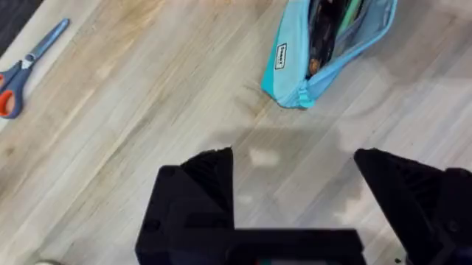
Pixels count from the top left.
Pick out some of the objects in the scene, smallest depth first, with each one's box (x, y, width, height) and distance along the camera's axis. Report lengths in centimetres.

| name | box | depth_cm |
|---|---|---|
| light blue pencil case | [262, 0, 135, 108] | 33.7 |
| green pen | [337, 0, 25, 35] | 34.6 |
| scissors | [0, 18, 70, 101] | 44.6 |

